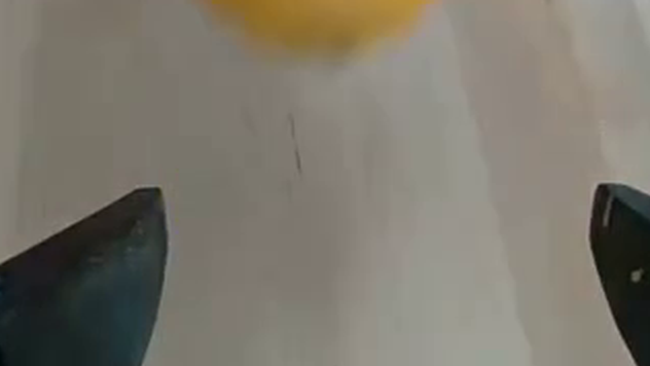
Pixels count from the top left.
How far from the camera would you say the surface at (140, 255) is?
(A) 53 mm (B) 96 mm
(B) 96 mm
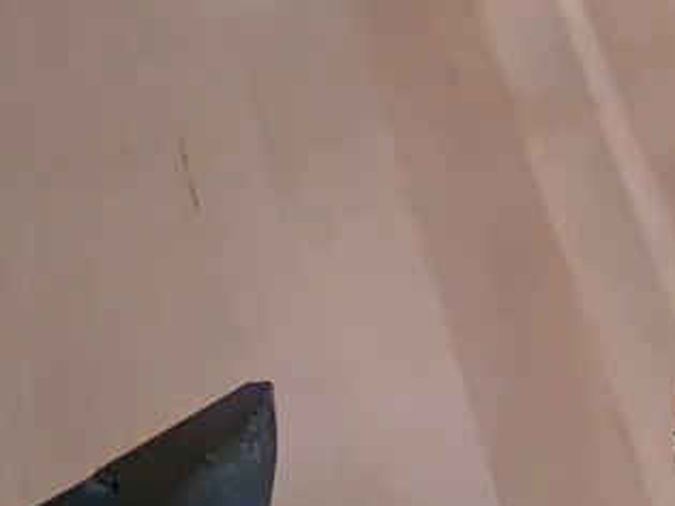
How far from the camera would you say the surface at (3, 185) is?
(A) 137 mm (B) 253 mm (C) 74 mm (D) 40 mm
(B) 253 mm
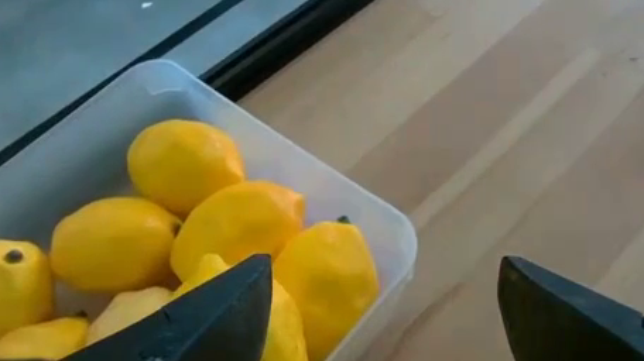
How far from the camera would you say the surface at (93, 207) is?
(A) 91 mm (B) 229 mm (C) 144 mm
(B) 229 mm
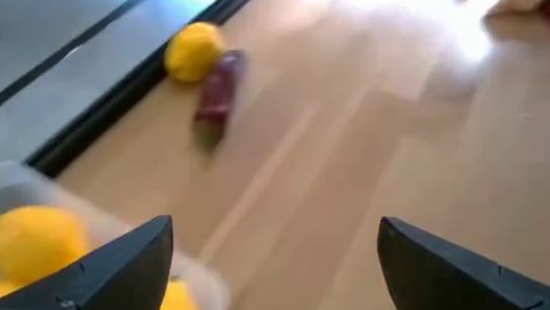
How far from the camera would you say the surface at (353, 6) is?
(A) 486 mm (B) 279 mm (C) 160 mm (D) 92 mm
(A) 486 mm
